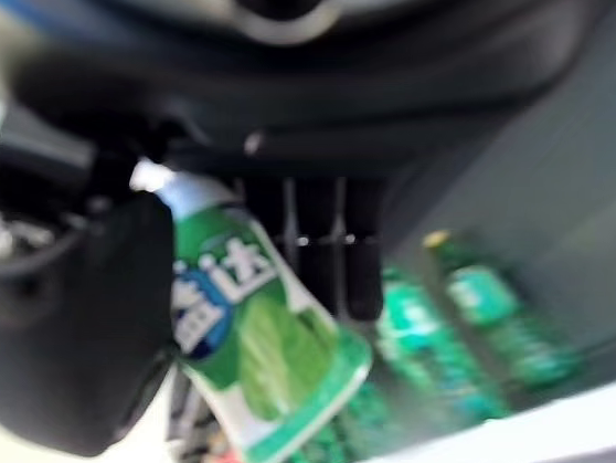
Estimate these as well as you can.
Measured from the camera, pixel (590,439) is 20.9 centimetres away.
Pixel (80,54) sits 4.4 centimetres from the camera.
Pixel (322,323) sits 7.6 centimetres from the camera.
The scene depth at pixel (446,146) is 6.7 centimetres.
Taking depth into account, pixel (32,284) and pixel (590,439) are 30.3 centimetres apart.
